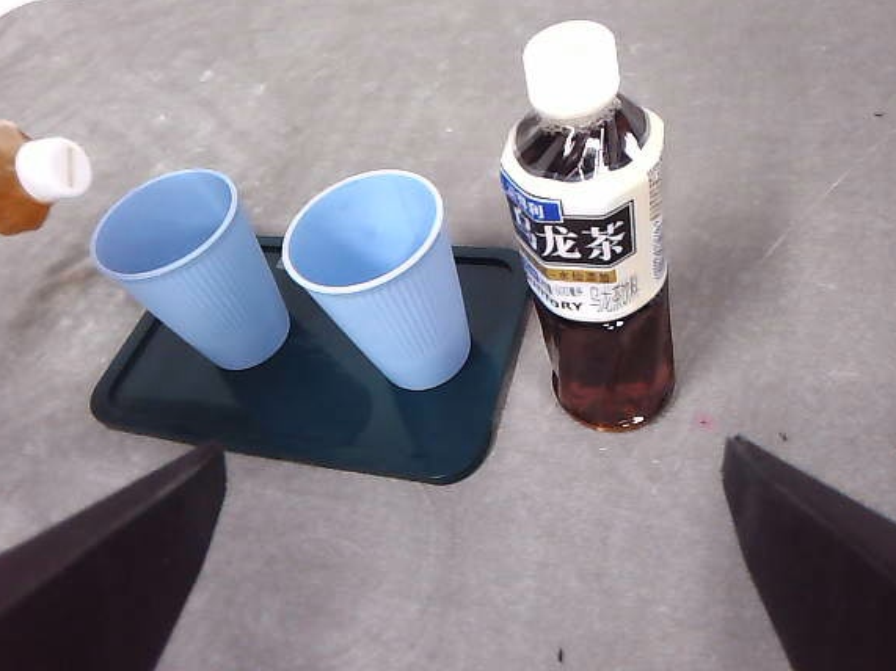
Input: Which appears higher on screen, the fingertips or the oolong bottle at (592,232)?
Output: the oolong bottle at (592,232)
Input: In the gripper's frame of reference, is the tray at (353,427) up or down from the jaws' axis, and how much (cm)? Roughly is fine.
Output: down by 14
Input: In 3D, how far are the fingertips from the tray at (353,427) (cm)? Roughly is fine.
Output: 29
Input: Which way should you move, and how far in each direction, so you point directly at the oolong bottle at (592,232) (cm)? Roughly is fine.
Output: right by 4, up by 0
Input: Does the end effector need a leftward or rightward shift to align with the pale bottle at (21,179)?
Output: left
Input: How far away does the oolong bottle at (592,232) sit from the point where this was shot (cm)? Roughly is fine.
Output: 25
